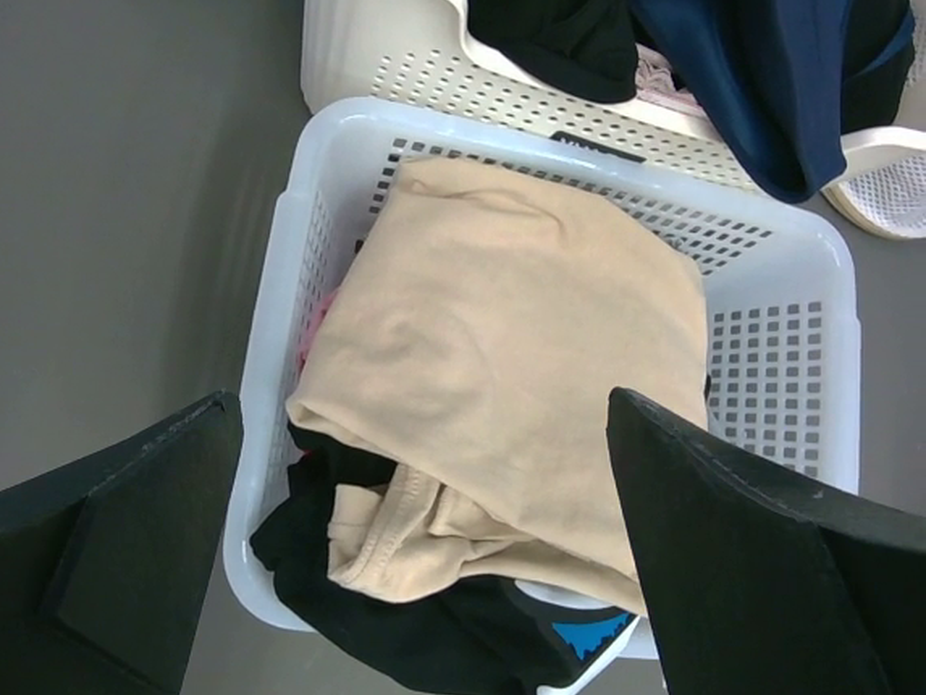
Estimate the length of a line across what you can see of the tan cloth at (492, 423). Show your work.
True size ~ 21.9 cm
Edges: (438, 589), (571, 188)
Apparent size = sqrt((571 - 438)**2 + (589 - 188)**2) = 422 px
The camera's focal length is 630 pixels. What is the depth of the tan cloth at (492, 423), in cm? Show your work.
Depth = focal length * true size / apparent size = 630 * 21.9 / 422 = 32.7 cm
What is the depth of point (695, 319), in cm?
37.9
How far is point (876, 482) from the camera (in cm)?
50.0
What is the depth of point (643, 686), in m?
0.431
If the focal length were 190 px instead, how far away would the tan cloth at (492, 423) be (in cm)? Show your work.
Depth = focal length * true size / apparent size = 190 * 21.9 / 422 = 9.9 cm
